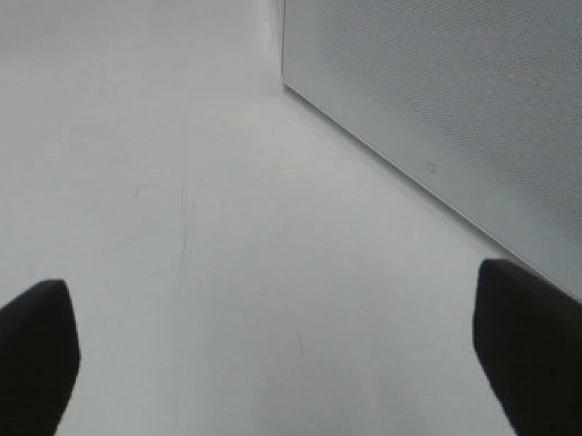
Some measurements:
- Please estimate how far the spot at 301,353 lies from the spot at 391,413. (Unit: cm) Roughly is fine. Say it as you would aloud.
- Seven centimetres
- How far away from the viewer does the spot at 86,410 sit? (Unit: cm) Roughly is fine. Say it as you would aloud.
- Thirty-five centimetres
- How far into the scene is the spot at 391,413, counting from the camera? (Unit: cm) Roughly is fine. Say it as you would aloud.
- Thirty-six centimetres
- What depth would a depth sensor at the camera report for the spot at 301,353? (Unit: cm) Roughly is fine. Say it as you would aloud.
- Thirty-eight centimetres
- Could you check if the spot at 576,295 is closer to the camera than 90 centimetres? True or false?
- True
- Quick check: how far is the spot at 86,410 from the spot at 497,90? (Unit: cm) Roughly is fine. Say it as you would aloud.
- Thirty-two centimetres
